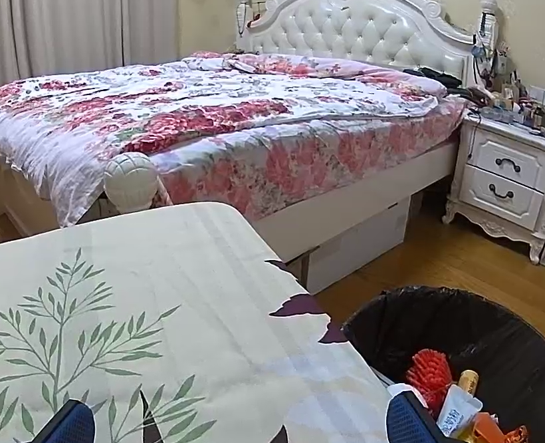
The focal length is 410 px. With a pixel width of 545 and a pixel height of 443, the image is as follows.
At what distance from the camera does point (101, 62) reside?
2.787m

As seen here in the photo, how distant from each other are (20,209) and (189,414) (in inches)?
64.76

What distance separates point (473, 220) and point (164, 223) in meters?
1.791

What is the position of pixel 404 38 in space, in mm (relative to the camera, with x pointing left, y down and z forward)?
(-777, -1090, 2142)

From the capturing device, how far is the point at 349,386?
252mm

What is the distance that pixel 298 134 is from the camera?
3.230 feet

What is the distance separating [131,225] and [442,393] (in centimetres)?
39.7

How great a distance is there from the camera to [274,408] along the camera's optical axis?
23.0 cm

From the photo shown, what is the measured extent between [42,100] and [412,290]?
5.404 ft

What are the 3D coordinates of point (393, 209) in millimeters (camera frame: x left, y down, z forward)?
(-482, -59, 1579)

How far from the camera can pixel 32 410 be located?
8.09 inches

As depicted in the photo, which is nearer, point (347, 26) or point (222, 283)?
point (222, 283)

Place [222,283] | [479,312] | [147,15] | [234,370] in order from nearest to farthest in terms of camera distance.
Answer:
[234,370]
[222,283]
[479,312]
[147,15]

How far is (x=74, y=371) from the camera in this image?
0.241 m

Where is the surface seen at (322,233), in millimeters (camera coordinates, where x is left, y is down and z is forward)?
(-148, 32, 1201)

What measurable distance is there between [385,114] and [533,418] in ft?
3.672

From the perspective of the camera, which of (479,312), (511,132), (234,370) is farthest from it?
(511,132)

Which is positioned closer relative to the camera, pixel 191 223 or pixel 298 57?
pixel 191 223

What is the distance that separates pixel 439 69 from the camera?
205.6cm

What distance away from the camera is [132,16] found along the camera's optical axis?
9.320 feet

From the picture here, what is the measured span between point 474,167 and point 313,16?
1479 millimetres

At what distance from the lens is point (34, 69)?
7.936 ft
